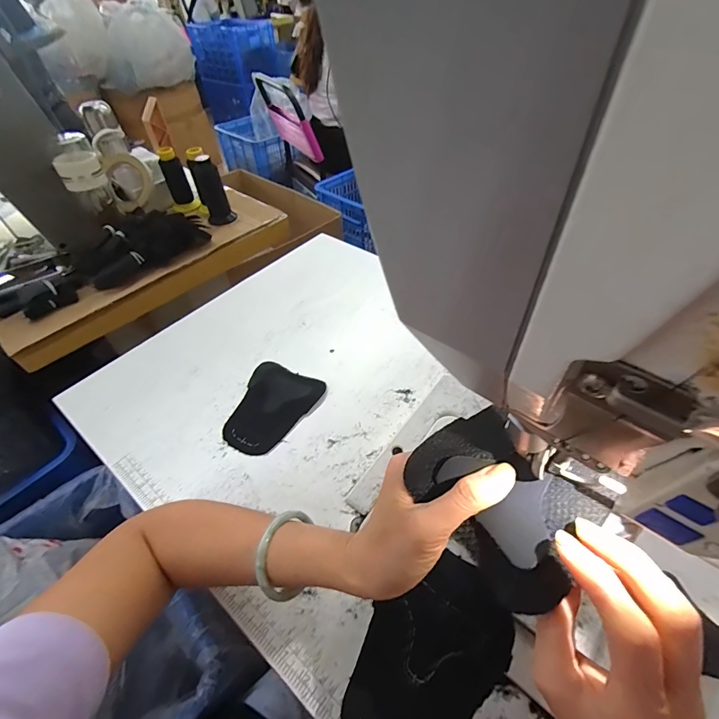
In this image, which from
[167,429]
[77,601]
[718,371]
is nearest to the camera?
[718,371]

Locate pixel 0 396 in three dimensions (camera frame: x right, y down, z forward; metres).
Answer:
(-0.588, 0.060, 0.616)

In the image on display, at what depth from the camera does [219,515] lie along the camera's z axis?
1.027ft

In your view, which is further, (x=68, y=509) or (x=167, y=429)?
(x=68, y=509)

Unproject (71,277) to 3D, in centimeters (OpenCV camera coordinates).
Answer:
(-48.7, -13.9, 63.4)

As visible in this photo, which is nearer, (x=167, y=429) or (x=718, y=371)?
(x=718, y=371)

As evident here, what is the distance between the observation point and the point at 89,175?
0.612 metres

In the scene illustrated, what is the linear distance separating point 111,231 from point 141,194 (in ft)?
0.548

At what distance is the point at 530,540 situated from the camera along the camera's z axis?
197 mm

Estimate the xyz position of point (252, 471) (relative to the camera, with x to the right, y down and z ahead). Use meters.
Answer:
(-0.122, 0.129, 0.430)

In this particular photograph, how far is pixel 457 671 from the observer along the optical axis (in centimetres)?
27.5

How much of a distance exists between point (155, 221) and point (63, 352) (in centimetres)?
26.6

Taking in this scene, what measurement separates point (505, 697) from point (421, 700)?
7.9 centimetres

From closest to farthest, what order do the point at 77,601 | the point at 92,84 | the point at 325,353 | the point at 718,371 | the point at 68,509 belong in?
1. the point at 718,371
2. the point at 77,601
3. the point at 325,353
4. the point at 68,509
5. the point at 92,84

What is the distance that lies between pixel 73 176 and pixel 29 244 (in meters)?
0.201

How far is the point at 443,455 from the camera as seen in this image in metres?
0.227

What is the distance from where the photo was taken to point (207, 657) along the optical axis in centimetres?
45.4

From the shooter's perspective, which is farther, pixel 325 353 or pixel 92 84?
pixel 92 84

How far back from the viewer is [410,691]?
270 mm

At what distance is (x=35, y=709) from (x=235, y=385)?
0.346 metres

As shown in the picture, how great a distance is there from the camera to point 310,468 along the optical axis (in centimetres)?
43.1

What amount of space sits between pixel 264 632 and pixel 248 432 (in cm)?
20.4

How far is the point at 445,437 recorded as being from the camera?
0.231 m
